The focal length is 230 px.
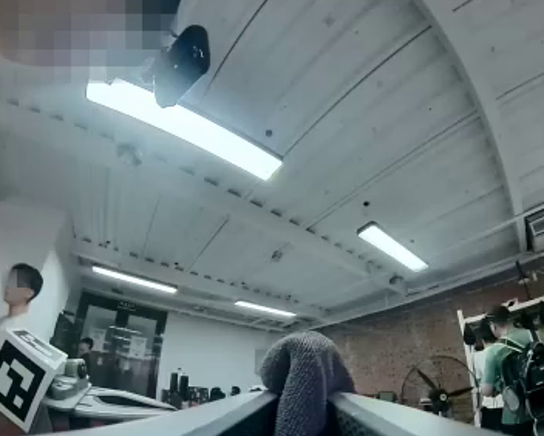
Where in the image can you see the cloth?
(299,402)

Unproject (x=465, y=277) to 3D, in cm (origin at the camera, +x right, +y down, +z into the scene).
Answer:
(290.4, 74.1, 273.6)

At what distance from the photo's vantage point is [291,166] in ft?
6.65

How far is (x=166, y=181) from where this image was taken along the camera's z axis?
76.53 inches

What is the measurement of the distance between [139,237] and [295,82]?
2632mm

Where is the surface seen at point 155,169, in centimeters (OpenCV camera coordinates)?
(-96.7, -43.3, 194.4)

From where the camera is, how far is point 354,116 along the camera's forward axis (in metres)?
1.62

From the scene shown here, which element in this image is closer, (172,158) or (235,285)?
(172,158)

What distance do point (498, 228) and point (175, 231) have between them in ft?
12.23

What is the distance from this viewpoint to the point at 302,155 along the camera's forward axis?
1.93 metres

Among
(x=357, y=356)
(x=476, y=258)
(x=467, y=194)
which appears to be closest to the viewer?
(x=467, y=194)

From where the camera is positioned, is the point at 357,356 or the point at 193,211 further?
the point at 357,356

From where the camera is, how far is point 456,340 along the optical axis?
243.0 cm

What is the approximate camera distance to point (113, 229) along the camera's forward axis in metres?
2.86

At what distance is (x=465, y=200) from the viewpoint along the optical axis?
2.04m

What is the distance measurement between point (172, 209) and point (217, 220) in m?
0.50

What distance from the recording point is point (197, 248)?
3.14m

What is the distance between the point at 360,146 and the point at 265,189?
0.93 m
